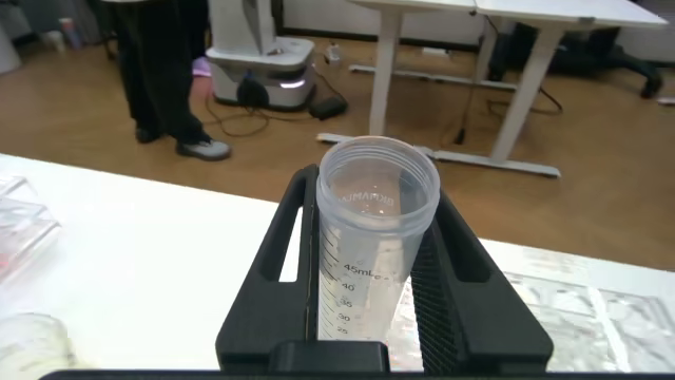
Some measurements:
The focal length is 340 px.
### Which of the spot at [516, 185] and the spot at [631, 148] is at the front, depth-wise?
spot at [516, 185]

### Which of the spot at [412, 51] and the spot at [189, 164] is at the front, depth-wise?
spot at [189, 164]

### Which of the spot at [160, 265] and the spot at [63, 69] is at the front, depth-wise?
spot at [160, 265]

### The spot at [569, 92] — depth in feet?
7.6

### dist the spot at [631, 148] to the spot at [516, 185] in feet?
2.7

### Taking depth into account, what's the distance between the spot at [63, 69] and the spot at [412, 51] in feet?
8.6

